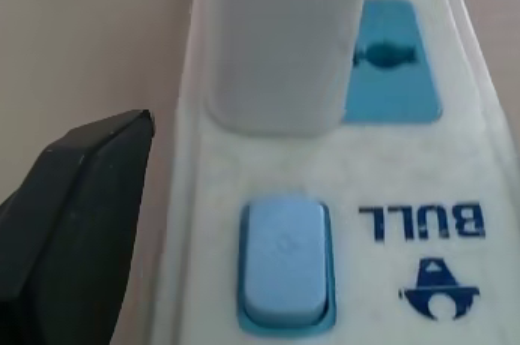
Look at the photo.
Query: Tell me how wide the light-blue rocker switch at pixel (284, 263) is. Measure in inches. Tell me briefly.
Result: For the light-blue rocker switch at pixel (284, 263), the width is 0.5 in.
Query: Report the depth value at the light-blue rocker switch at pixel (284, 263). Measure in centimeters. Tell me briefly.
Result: The light-blue rocker switch at pixel (284, 263) sits 8.2 cm from the camera.
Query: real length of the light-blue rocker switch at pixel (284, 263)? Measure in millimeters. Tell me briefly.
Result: Along its longest axis, the light-blue rocker switch at pixel (284, 263) measures 20 mm.
